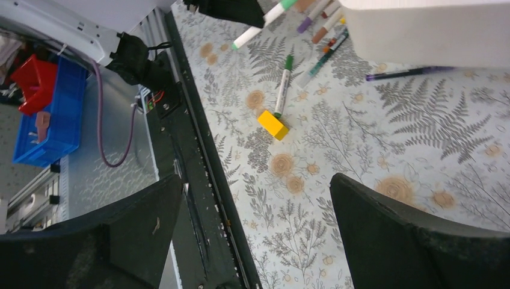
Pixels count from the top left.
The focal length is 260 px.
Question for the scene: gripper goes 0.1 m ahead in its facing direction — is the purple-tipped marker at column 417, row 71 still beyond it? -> yes
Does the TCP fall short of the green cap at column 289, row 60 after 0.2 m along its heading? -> yes
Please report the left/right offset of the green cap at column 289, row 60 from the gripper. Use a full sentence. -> The side-to-side move that centers the gripper on the green cap at column 289, row 60 is 0.060 m to the right.
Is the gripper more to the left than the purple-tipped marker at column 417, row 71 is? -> yes
